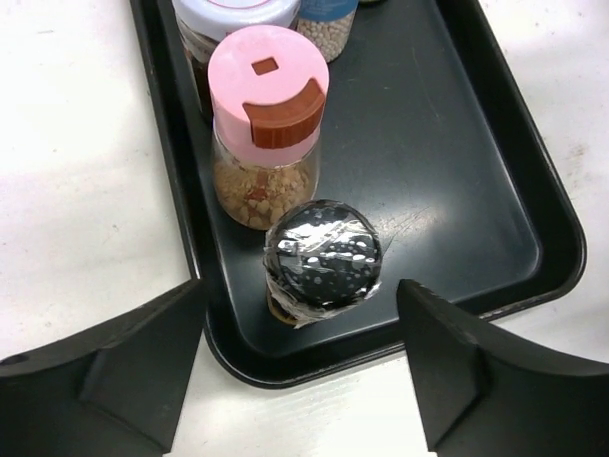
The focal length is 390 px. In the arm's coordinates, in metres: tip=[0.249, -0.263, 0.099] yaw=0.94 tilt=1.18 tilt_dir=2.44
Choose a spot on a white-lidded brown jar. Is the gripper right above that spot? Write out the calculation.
White-lidded brown jar: pixel (205, 20)
Spot straight below the gripper: (300, 289)
Error right in the picture ≈ -0.042 m
Error up in the picture ≈ 0.114 m
Picture right, in the arm's axes = (cos(yaw), sin(yaw)) = (cos(0.94), sin(0.94)) = (0.590, 0.808)
Picture up, in the arm's axes = (-sin(yaw), cos(yaw)) = (-0.808, 0.590)
Move = error right × picture right + error up × picture up = -0.042 × (0.590, 0.808) + 0.114 × (-0.808, 0.590) = (-0.117, 0.033) m
New position = tip + move = (0.249, -0.263) + (-0.117, 0.033) = (0.132, -0.230) m
Length of the move = √((-0.117)² + 0.033²) = 0.122 m
Lined up (within 0.02 m)? 0.122 ≥ 0.02, so no
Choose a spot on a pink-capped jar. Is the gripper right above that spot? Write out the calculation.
Pink-capped jar: pixel (267, 72)
Spot straight below the gripper: (300, 289)
Error right in the picture ≈ -0.016 m
Error up in the picture ≈ 0.079 m
Picture right, in the arm's axes = (cos(yaw), sin(yaw)) = (cos(0.94), sin(0.94)) = (0.590, 0.808)
Picture up, in the arm's axes = (-sin(yaw), cos(yaw)) = (-0.808, 0.590)
Move = error right × picture right + error up × picture up = -0.016 × (0.590, 0.808) + 0.079 × (-0.808, 0.590) = (-0.073, 0.034) m
New position = tip + move = (0.249, -0.263) + (-0.073, 0.034) = (0.176, -0.229) m
Length of the move = √((-0.073)² + 0.034²) = 0.081 m
Lined up (within 0.02 m)? 0.081 ≥ 0.02, so no
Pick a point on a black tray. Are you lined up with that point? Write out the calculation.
Black tray: pixel (434, 150)
Spot straight below the gripper: (300, 289)
Error right in the picture ≈ 0.105 m
Error up in the picture ≈ 0.116 m
Picture right, in the arm's axes = (cos(yaw), sin(yaw)) = (cos(0.94), sin(0.94)) = (0.590, 0.808)
Picture up, in the arm's axes = (-sin(yaw), cos(yaw)) = (-0.808, 0.590)
Move = error right × picture right + error up × picture up = 0.105 × (0.590, 0.808) + 0.116 × (-0.808, 0.590) = (-0.032, 0.153) m
New position = tip + move = (0.249, -0.263) + (-0.032, 0.153) = (0.217, -0.110) m
Length of the move = √((-0.032)² + 0.153²) = 0.156 m
Lined up (within 0.02 m)? 0.156 ≥ 0.02, so no
